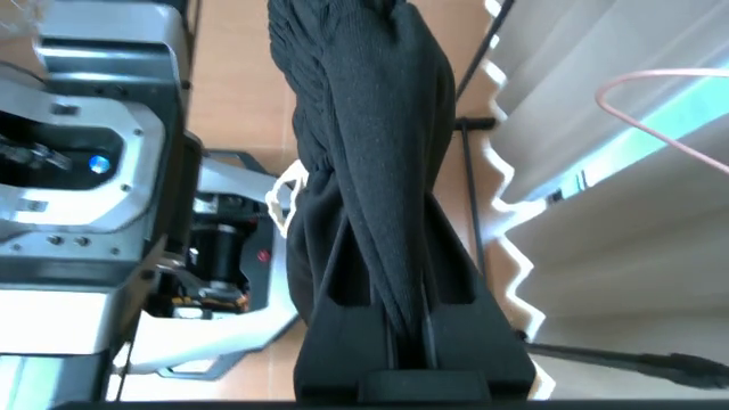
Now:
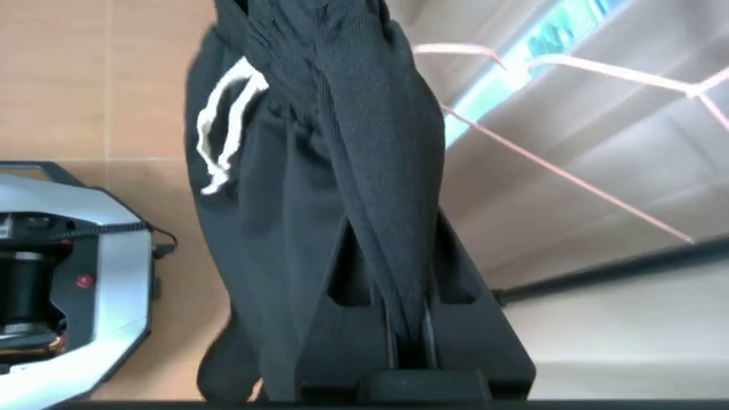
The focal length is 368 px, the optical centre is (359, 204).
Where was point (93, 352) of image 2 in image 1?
[267, 315]
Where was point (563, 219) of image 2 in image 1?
out of view
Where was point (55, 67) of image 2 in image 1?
[251, 68]
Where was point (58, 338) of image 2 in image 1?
[243, 297]
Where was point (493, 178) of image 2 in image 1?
[708, 198]
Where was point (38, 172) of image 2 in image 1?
[237, 160]
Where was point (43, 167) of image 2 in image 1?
[240, 157]
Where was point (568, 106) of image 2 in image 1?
out of view
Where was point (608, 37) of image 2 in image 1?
out of view
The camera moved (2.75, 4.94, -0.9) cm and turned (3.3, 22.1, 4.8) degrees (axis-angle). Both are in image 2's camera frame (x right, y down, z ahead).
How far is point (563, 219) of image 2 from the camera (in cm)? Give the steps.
Same point in image 1: out of view, so can't triangulate
Depth by eye ~ 61.4 cm
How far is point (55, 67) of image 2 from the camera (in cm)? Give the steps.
Same point in image 1: (251, 68)
Lens distortion: small
Corrected for the turn = (251, 68) rotated by (-3.3, -22.1, -4.8) degrees = (58, 82)
Shift in y = 82 - 67 = 15 px
Pixels from centre = 82 - 204 = -122 px
Depth = (focal length * move down - pixels from centre * move ahead) / shift = (368 * 4.94 - (-122) * (-0.9)) / 15 = (1817.92 - 109.8) / 15 = 1708.12 / 15 = 113.9 cm
